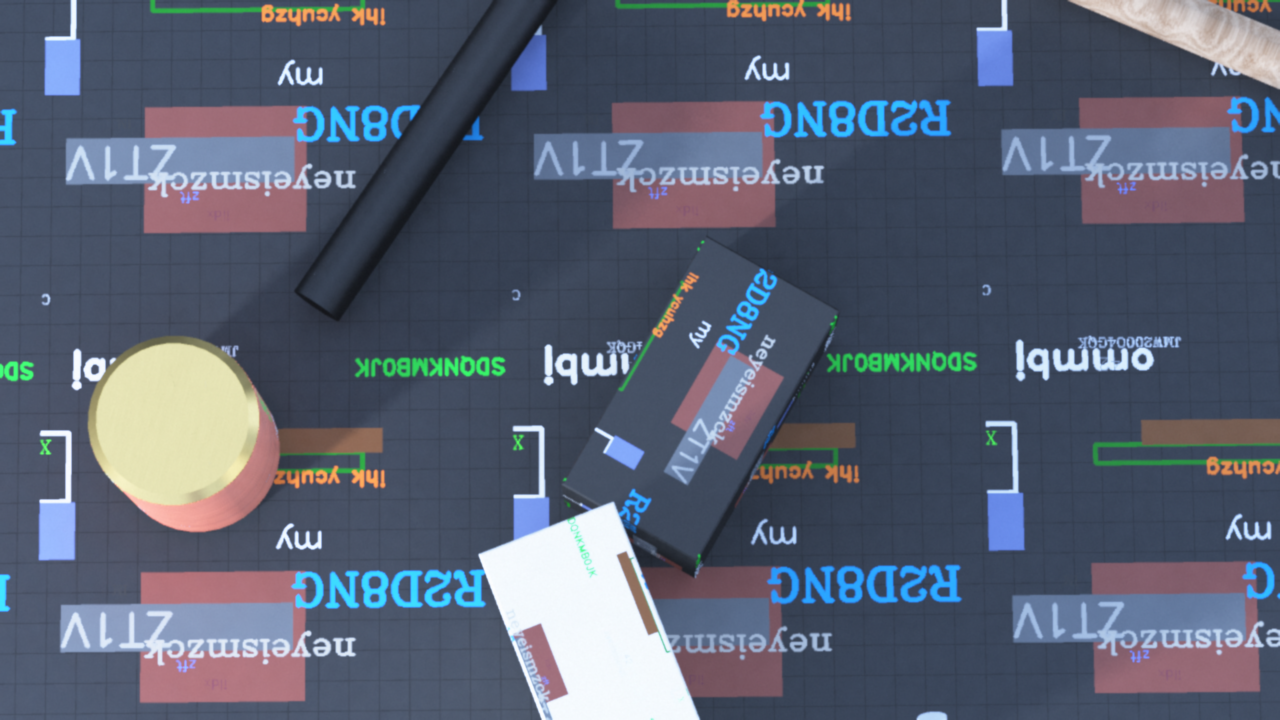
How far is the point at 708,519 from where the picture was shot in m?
1.812

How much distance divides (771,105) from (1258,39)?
0.225m

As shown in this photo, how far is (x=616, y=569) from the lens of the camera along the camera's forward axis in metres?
1.678

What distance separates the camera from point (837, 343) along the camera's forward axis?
1900 mm

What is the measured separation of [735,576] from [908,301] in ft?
0.492

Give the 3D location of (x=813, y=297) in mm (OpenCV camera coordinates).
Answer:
(77, -28, 1827)

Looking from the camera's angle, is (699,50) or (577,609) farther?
(699,50)

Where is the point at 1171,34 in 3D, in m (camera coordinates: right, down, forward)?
(0.244, -0.150, 1.901)

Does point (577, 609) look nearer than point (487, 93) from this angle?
Yes

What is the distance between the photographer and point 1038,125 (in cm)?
191.5

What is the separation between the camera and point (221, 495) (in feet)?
5.891

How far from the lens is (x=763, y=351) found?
1.823 m

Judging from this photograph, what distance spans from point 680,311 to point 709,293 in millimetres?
15

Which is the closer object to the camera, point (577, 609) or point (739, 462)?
point (577, 609)

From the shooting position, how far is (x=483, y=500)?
1889 millimetres

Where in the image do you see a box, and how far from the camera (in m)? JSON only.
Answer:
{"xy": [701, 404], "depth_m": 1.820}

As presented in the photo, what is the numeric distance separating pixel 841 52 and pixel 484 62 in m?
0.167

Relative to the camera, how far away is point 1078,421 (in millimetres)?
1894
